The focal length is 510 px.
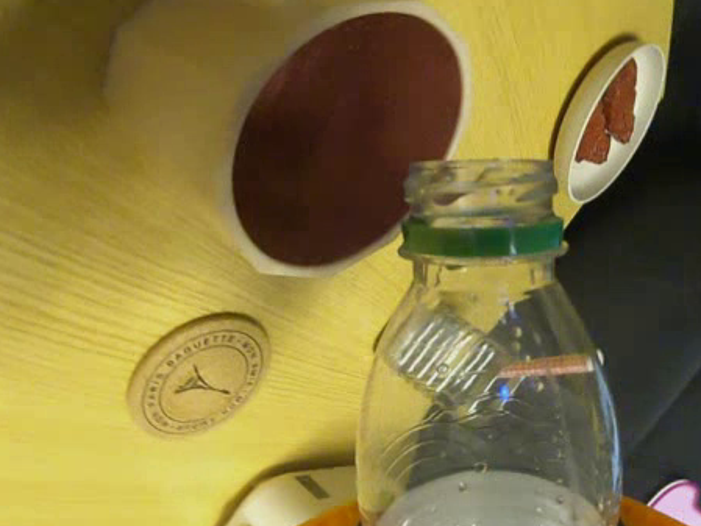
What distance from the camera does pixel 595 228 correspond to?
0.642 m

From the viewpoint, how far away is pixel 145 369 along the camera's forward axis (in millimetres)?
250

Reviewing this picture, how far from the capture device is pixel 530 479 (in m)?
0.084

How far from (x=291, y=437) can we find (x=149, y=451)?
13.5 centimetres

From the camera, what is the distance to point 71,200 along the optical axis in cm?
18.3

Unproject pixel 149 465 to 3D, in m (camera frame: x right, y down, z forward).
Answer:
(-0.140, 0.142, 0.289)

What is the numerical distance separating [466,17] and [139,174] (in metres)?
0.216

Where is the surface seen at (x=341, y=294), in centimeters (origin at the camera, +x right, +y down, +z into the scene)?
(-0.7, 2.4, 34.6)

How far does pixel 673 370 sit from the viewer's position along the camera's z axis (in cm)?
52.4

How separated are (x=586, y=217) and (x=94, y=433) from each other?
65.1cm

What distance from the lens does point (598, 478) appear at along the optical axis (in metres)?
0.085

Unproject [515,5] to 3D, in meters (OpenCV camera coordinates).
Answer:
(0.099, -0.205, 0.297)

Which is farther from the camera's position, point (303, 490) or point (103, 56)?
point (303, 490)

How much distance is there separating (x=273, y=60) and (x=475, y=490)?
0.331 ft

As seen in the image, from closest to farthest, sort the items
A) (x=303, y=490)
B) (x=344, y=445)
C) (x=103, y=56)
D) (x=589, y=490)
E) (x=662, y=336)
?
(x=589, y=490)
(x=103, y=56)
(x=303, y=490)
(x=344, y=445)
(x=662, y=336)

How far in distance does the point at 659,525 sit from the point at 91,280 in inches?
9.05

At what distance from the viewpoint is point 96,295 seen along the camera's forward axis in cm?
21.1

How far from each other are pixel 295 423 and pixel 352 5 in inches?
14.02

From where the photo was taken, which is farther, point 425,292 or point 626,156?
point 626,156

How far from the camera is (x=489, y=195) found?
8.6 cm

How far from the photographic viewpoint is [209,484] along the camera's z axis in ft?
1.130

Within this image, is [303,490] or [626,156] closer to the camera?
[303,490]

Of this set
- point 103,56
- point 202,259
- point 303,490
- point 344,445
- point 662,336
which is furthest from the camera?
point 662,336
